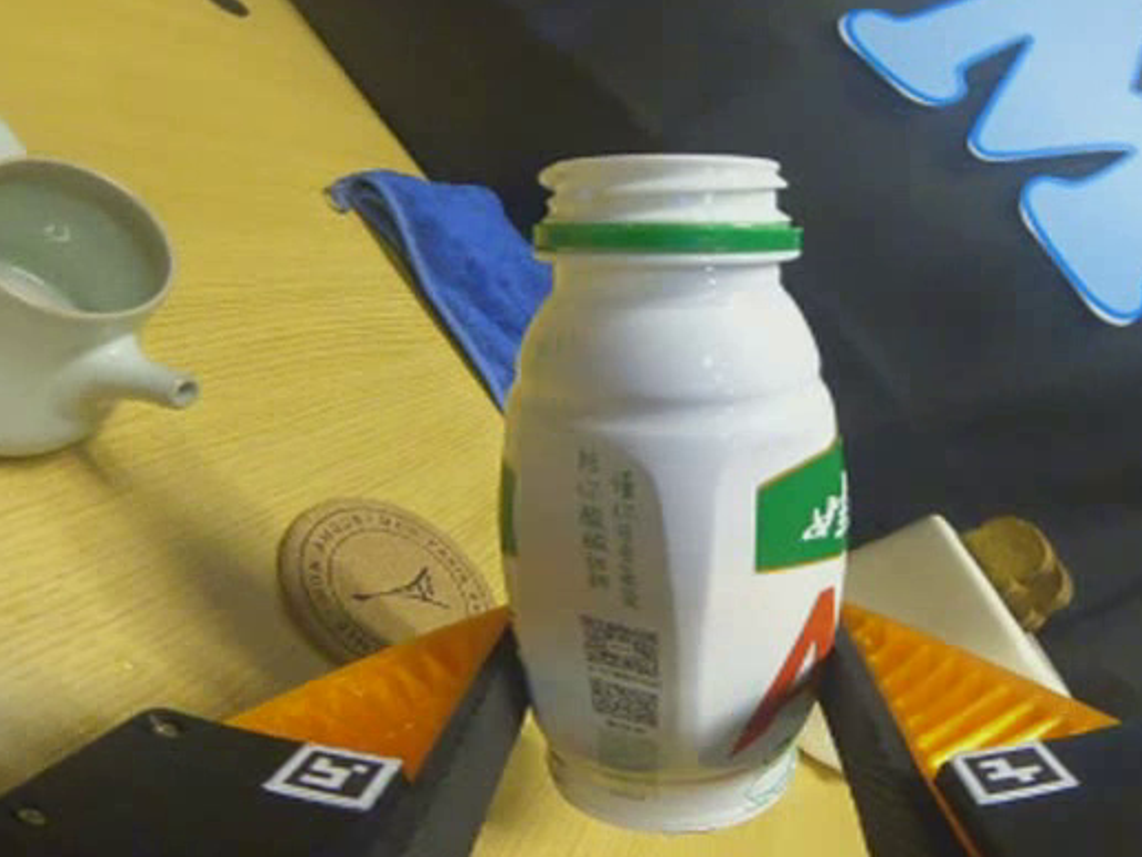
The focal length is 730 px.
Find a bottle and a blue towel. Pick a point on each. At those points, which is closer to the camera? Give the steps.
Bottle: pixel (677, 491), depth ≈ 9.5 cm
Blue towel: pixel (442, 226), depth ≈ 35.6 cm
Comparison: 9.5 < 35.6
Closer: bottle
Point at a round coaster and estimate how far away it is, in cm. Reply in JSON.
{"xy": [383, 579], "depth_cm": 19.4}
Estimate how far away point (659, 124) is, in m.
0.505
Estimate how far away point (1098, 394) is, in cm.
45.9
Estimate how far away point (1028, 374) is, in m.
0.471
